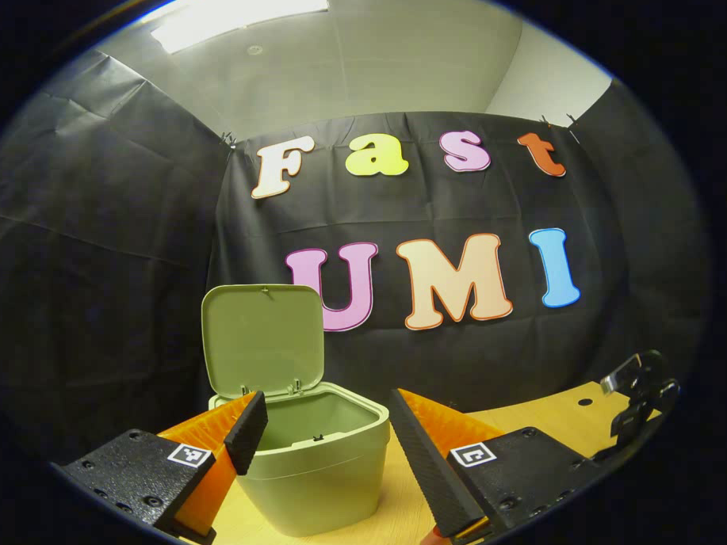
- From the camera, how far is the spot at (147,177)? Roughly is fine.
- 48cm
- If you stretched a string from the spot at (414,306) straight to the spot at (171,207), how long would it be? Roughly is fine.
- 84cm
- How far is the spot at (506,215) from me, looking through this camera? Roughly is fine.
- 71cm
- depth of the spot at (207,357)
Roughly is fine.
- 28cm
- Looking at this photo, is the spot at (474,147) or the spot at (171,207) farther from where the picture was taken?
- the spot at (474,147)
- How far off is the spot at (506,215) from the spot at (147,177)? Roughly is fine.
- 113cm
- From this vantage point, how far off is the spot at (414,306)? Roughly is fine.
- 71cm
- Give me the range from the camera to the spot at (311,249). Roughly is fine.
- 79cm
